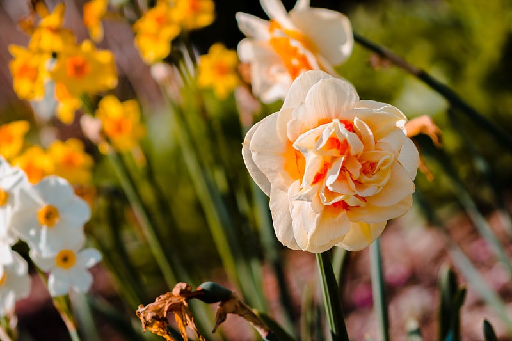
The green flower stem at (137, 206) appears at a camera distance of 0.571 meters.
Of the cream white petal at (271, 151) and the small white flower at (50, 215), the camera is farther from the small white flower.
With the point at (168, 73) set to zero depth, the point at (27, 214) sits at -0.209 meters.
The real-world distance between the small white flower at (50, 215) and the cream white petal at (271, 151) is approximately 0.150 meters.
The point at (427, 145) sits 0.465 meters from the camera.
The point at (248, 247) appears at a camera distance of 0.647 meters.
